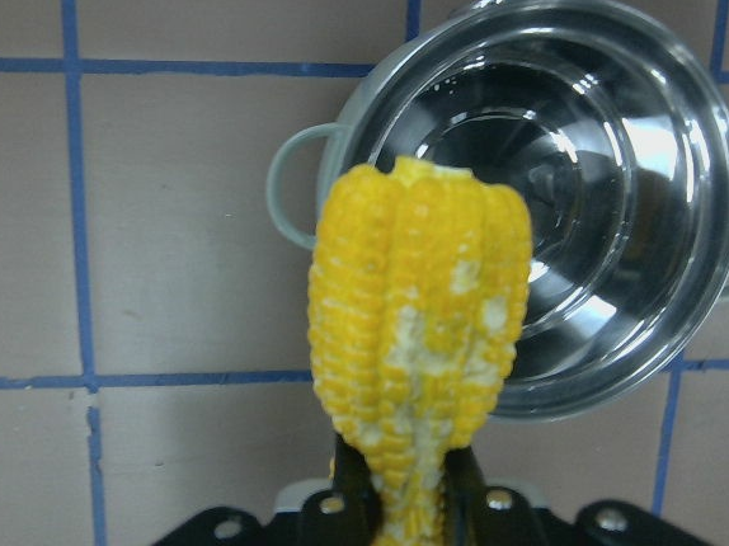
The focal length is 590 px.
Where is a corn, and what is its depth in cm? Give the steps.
Pixel: (419, 272)
Opposite edges: (309, 336), (509, 372)
Apparent span = sqrt((509 - 309)^2 + (372 - 336)^2) = 203 px
Physical span: about 4.5 cm
Distance from the camera = focal length * physical span / apparent span = 590 * 4.5 / 203 = 13.1 cm
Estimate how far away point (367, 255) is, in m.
0.123
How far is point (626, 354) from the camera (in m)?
0.360
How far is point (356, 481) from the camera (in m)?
0.124
